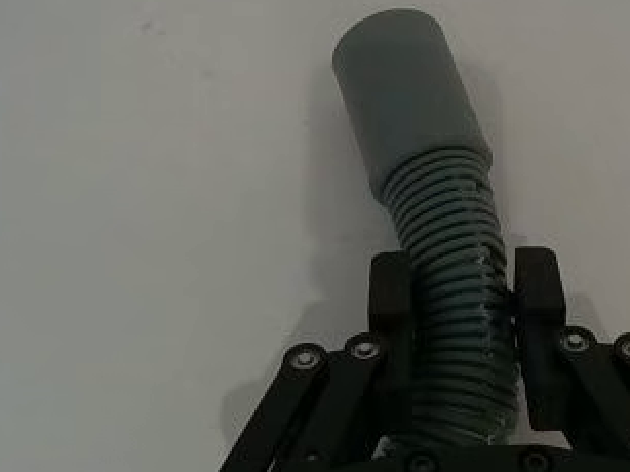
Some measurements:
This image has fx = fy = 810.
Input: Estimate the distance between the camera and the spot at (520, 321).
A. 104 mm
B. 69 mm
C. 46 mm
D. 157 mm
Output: D
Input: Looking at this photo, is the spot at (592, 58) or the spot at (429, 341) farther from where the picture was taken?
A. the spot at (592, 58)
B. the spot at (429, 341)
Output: A
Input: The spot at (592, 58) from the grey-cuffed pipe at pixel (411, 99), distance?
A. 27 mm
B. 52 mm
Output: B
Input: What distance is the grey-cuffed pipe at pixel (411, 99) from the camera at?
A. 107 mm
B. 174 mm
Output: B
